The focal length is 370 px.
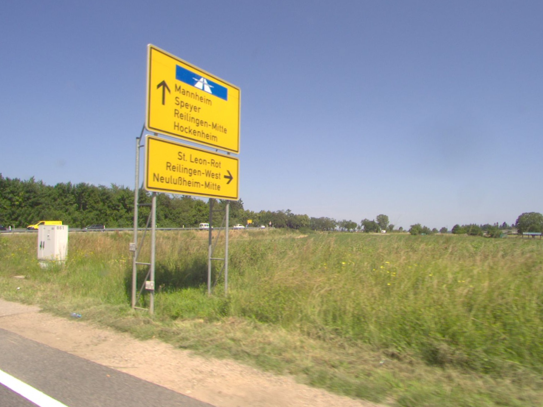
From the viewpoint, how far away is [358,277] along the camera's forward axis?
7.11m

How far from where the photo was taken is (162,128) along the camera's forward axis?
6443 millimetres

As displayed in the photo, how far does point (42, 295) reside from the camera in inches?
294

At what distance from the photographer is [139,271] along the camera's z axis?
24.9 ft

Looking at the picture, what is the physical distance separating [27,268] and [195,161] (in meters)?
8.60

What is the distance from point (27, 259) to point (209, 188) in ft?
28.9

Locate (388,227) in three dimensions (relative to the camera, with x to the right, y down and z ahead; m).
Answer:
(2.57, 0.50, 7.94)

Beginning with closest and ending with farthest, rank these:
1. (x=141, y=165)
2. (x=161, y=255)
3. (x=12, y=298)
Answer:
1. (x=141, y=165)
2. (x=12, y=298)
3. (x=161, y=255)

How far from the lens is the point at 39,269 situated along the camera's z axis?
11.1 m

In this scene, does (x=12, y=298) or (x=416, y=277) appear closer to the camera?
(x=416, y=277)

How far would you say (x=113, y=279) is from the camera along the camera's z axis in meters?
8.06

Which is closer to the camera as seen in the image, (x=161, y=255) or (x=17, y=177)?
(x=161, y=255)

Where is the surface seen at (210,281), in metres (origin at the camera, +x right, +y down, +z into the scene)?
(-1.31, 1.62, 7.97)

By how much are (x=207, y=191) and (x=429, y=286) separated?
4427mm

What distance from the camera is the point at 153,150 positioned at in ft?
20.7

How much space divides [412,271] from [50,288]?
26.5 feet

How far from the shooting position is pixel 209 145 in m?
7.37

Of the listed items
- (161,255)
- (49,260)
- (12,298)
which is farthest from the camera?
(49,260)

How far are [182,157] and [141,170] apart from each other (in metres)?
0.76

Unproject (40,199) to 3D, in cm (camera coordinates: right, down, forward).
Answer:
(-4448, -60, 7311)

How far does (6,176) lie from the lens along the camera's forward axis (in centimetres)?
7107

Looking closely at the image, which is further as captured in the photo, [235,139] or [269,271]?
[269,271]

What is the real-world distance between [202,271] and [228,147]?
10.7ft
